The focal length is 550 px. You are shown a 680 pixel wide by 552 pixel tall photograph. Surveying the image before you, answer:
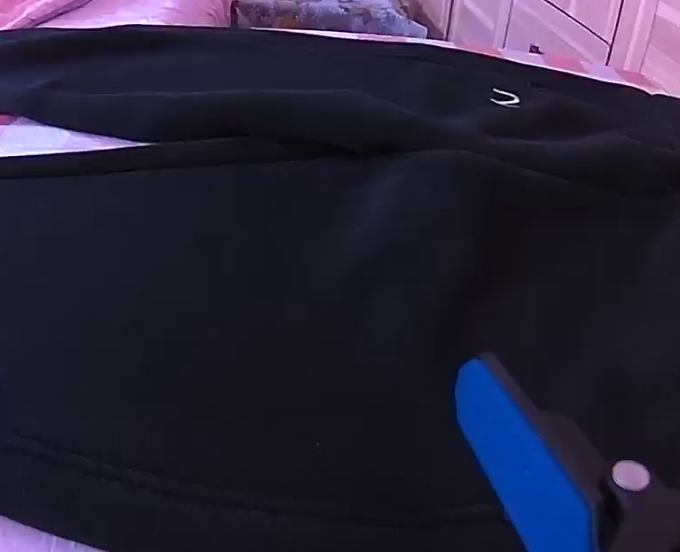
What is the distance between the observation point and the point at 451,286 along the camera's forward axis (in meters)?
0.270

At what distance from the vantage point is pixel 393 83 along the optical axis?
1.490ft

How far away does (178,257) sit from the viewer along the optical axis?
0.269 m

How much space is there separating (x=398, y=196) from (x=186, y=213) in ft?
0.392

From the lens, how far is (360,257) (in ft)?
0.915

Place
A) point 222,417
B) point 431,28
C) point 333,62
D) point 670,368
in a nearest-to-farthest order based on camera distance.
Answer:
point 222,417
point 670,368
point 333,62
point 431,28

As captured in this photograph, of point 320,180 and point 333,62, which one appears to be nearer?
point 320,180

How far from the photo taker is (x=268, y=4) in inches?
54.77

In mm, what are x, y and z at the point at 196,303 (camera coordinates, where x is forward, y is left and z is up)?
(248, 66, -13)

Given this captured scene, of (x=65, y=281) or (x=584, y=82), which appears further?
(x=584, y=82)

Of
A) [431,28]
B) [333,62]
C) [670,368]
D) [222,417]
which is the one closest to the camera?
[222,417]

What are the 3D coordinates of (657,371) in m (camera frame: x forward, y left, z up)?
(0.239, -0.161, -0.051)

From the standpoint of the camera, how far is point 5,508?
163 millimetres

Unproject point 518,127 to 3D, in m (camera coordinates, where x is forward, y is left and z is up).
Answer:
(0.411, -0.146, 0.113)

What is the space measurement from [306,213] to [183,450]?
0.500ft

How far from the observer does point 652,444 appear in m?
0.213

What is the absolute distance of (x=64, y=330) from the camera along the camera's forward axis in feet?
0.739

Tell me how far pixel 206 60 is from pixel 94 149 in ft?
0.564

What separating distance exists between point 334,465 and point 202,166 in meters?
0.209

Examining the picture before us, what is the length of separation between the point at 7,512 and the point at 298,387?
0.126 meters

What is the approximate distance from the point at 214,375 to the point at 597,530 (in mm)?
178

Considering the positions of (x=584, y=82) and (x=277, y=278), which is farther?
(x=584, y=82)

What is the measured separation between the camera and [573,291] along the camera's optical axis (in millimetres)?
279
